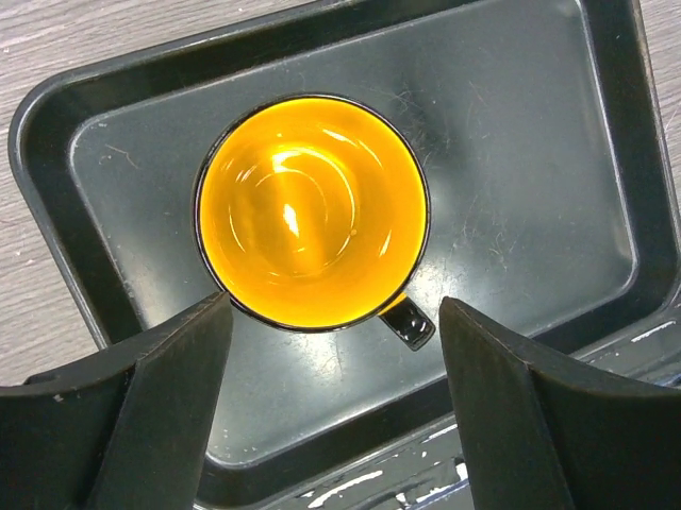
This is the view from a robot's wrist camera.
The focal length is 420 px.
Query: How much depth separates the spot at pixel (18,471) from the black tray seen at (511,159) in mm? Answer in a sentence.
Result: In this image, the black tray seen at (511,159) is behind the spot at pixel (18,471) by roughly 204 mm.
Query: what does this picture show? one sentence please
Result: a yellow cup with a black rim and handle sits in a dark tray, seen from above between two black gripper fingers.
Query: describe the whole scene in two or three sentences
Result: a shiny cup, yellow inside with a black rim, sits upright in a scuffed black tray on a greyish wood-grain surface. two dark gripper fingers reach in from the bottom of the view, one on each side. the cup looks empty and its handle points toward the lower right.
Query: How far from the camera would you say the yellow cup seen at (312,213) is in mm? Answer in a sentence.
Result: The z-distance from the camera to the yellow cup seen at (312,213) is 206 mm.
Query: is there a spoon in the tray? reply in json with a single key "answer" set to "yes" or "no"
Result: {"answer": "no"}
